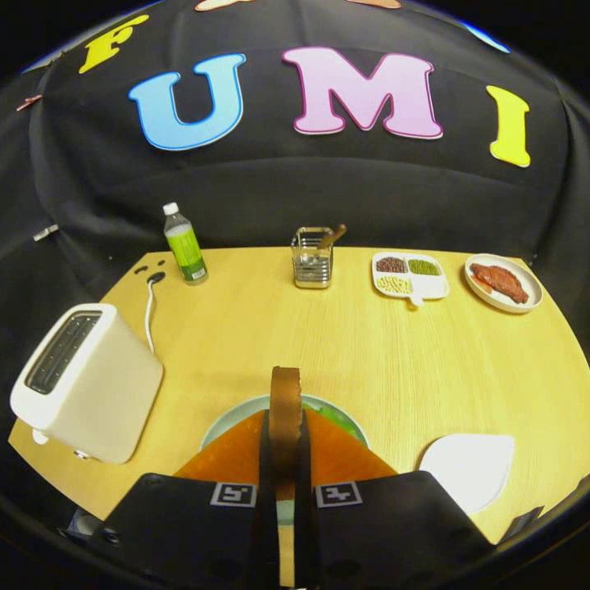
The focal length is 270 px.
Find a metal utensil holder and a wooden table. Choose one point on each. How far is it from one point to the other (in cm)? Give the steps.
Metal utensil holder: pixel (313, 258), depth ≈ 48.6 cm
Wooden table: pixel (381, 360), depth ≈ 38.0 cm
Gap across the image ≈ 21.5 cm
Depth gap = 48.6 − 38.0 = 10.6 cm
Distance = √(gap across the image² + depth gap²) = √(21.5² + 10.6²) = 24.0 cm
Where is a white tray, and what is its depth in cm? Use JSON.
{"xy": [469, 469], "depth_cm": 20.7}
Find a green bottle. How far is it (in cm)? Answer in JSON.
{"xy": [185, 245], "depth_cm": 53.9}
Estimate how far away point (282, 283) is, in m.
0.56
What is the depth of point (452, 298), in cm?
45.9
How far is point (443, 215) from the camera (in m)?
0.59
